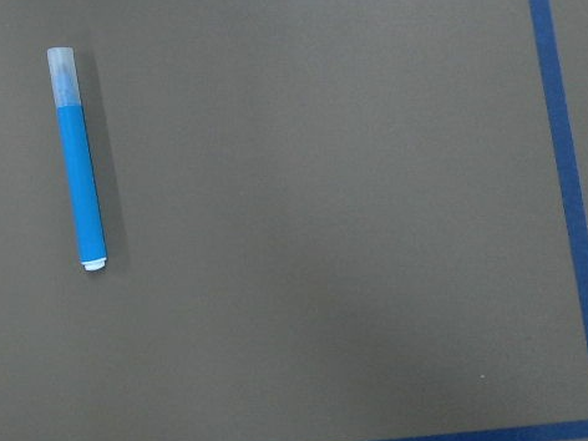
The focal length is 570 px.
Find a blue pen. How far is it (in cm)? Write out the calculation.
Position in the image: (60, 56)
Edge pixels: (59, 47), (95, 269)
Size in the image = √((95 - 59)² + (269 - 47)²) = 225 px
True size ≈ 13.3 cm
Depth = focal length × true size / size in the image = 570 × 13.3 / 225 = 33.7 cm
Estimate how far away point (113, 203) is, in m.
0.348
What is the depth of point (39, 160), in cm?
35.5
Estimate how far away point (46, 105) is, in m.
0.354
